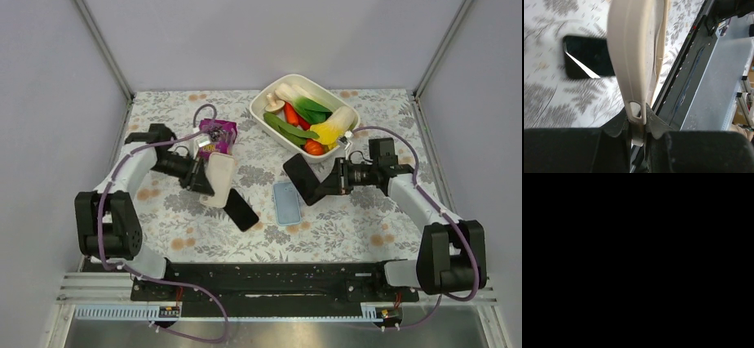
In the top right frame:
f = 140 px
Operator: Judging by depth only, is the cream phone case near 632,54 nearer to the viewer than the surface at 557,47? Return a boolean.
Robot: True
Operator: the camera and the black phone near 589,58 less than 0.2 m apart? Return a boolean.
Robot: False
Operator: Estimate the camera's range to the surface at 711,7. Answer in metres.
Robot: 0.477 m
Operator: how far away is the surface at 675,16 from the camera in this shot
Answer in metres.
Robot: 0.375 m
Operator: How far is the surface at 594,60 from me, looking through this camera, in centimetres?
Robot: 24.4 cm
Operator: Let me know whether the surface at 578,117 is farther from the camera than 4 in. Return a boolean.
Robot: True
